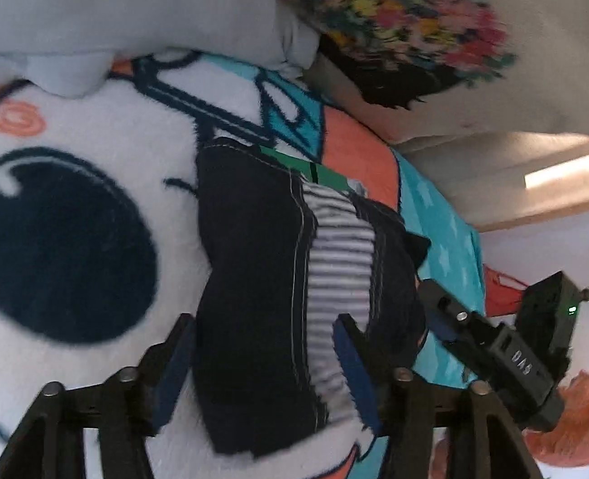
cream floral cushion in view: 1.
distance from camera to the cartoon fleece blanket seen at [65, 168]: 3.7 in.
